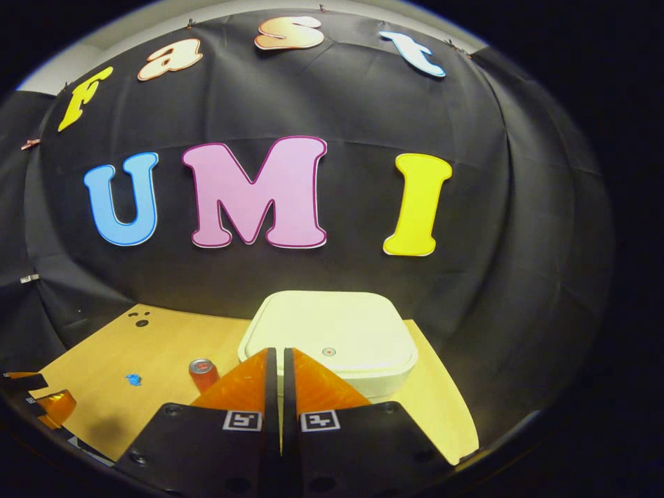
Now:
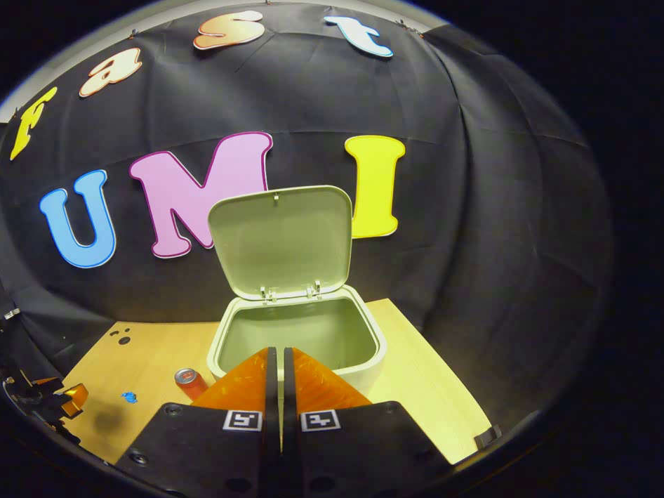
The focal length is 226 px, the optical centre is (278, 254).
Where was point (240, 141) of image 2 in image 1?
[295, 144]
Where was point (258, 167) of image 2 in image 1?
[310, 172]
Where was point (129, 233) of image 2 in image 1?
[171, 218]
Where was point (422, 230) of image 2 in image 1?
[458, 255]
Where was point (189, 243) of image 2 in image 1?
[230, 236]
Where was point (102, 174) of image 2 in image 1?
[153, 157]
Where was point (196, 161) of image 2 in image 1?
[249, 157]
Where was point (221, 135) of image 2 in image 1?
[277, 135]
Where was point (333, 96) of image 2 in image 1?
[388, 111]
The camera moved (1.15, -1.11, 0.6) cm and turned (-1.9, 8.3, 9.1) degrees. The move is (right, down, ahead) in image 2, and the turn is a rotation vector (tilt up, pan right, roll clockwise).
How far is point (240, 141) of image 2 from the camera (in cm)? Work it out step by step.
Match in image 1: (295, 144)
Lens distortion: too large to triangulate
Depth ~ 43.2 cm
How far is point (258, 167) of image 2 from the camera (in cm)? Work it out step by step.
Match in image 1: (310, 172)
Lens distortion: too large to triangulate
Depth ~ 46.4 cm
